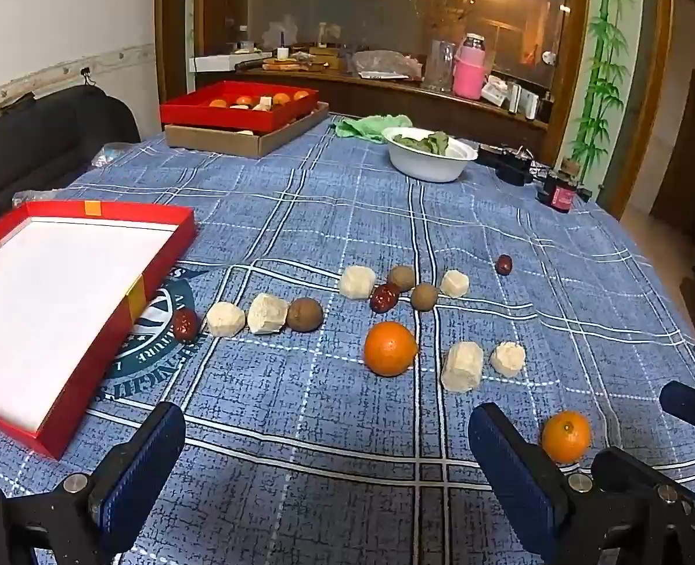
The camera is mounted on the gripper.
Depth check: is point (263, 443) in front of point (161, 518) from the camera's point of view?
=> No
Depth check: is point (370, 145) in front of point (179, 508) from the camera's point of view?
=> No
Depth check: is point (140, 297) in front of point (58, 84) from the camera's point of view?
=> Yes
Camera distance of point (202, 29) in cm?
=> 101.9 cm
